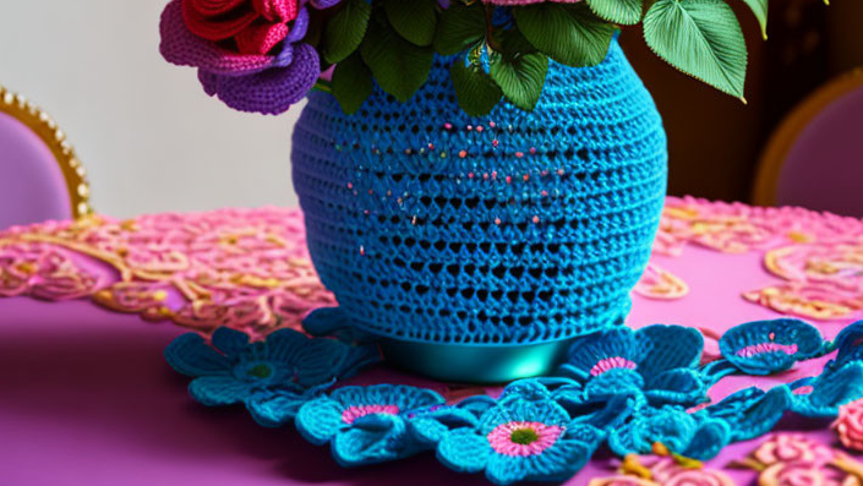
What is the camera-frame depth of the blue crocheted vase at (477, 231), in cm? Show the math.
Edges: (292, 182), (667, 182)
Physical size parallel to the image plane ≈ 26.3 cm
Apparent size = 667 − 292 = 375 px
Focal length ≈ 1110 px
Depth = focal length × physical size / apparent size = 1110 × 26.3 / 375 = 77.8 cm
